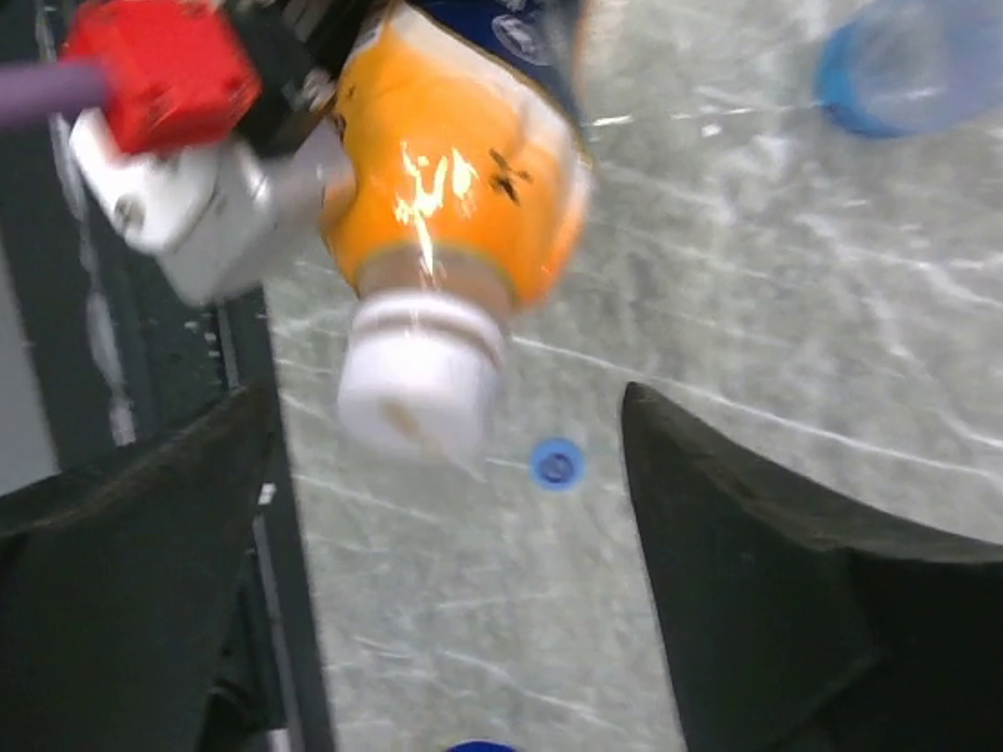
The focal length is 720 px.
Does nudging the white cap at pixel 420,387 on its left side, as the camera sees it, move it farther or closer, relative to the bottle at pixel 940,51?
closer
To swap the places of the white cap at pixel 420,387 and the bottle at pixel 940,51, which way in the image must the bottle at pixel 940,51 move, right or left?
left
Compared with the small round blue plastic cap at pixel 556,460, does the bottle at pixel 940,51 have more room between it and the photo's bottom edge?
yes
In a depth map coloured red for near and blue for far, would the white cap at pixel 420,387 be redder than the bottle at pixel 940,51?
yes
